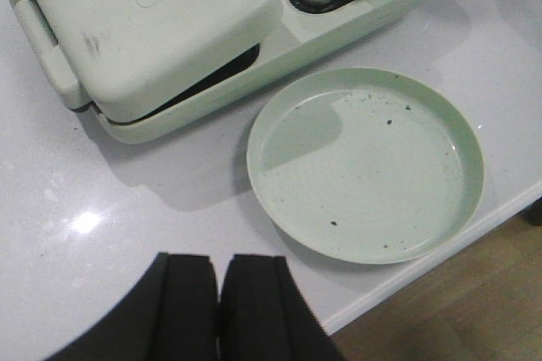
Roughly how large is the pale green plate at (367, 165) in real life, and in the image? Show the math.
Actual size ≈ 18.1 cm
Edge pixels: (247, 165), (482, 165)
Apparent size = 482 - 247 = 235 px
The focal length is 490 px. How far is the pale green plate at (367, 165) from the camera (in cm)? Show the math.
Distance from the camera = focal length * actual size / apparent size = 490 * 18.1 / 235 = 37.7 cm
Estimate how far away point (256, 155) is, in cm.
41.7
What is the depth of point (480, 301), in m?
1.07
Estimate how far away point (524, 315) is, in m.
1.05
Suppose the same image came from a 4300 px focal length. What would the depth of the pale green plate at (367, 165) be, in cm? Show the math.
Distance from the camera = focal length * actual size / apparent size = 4300 * 18.1 / 235 = 331.2 cm
